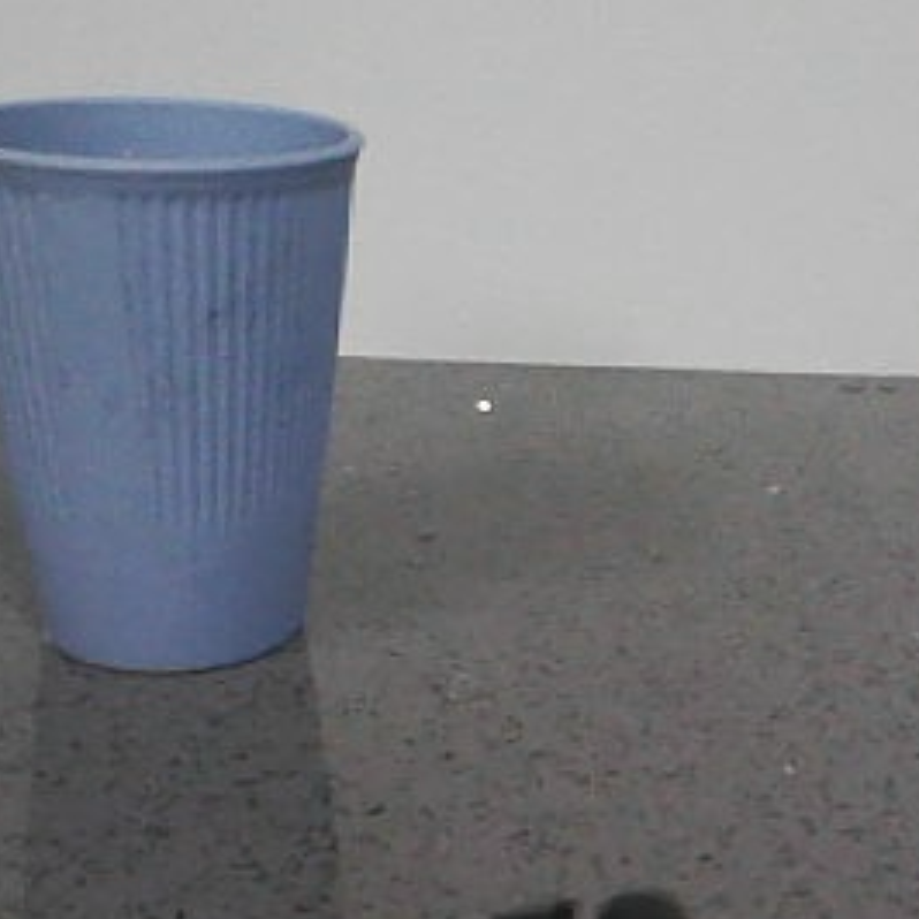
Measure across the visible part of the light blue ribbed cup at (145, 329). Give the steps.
Real size ≈ 12.4 cm
Opposite edges: (145, 98), (145, 671)
Size in pixels = 671 − 98 = 573 px
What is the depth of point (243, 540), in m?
0.341
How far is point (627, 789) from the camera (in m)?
0.319
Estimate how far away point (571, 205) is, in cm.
57.1
